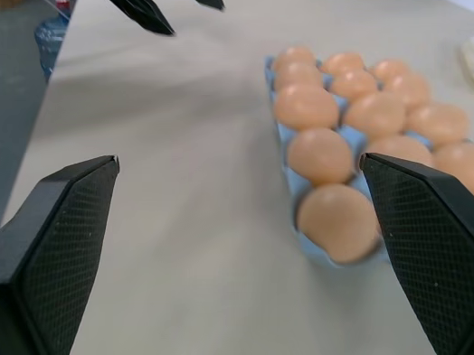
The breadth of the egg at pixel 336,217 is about 0.044 metres.
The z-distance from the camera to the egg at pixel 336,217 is 0.192 metres.
